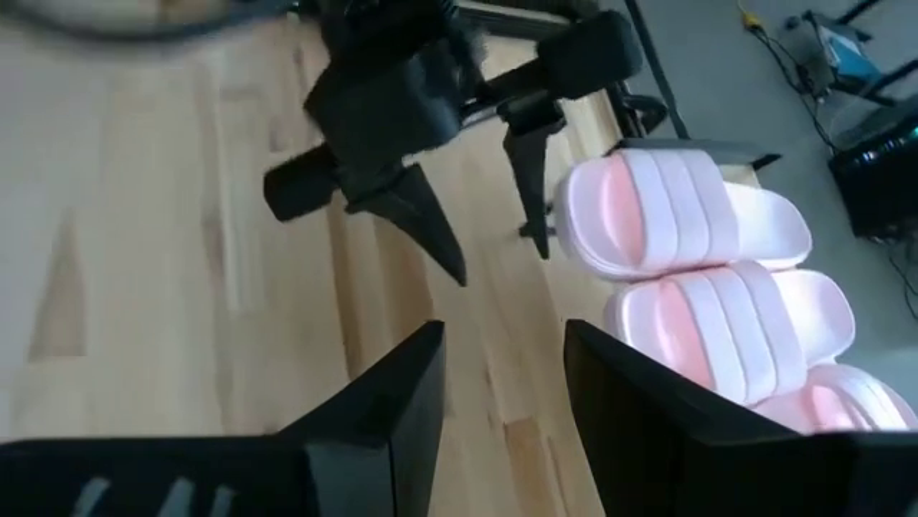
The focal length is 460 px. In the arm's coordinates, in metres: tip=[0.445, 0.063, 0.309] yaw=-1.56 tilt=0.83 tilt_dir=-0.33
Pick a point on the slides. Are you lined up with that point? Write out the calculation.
Slides: pixel (704, 273)
Where the gripper would land if lowered straight down: (351, 424)
Gap right in the image ≈ 0.206 m
Gap up in the image ≈ 0.090 m
Image right, in the arm's axes = (cos(yaw), sin(yaw)) = (cos(-1.56), sin(-1.56)) = (0.011, -1.000)
Image up, in the arm's axes = (-sin(yaw), cos(yaw)) = (1.000, 0.011)
Move = gap right * image right + gap up * image up = 0.206 * (0.011, -1.000) + 0.090 * (1.000, 0.011) = (0.092, -0.205) m
New position = tip + move = (0.445, 0.063) + (0.092, -0.205) = (0.537, -0.142) m
Distance to move = sqrt(0.092^2 + (-0.205)^2) = 0.225 m
Lined up (within 0.02 m)? 0.225 >= 0.02, so no
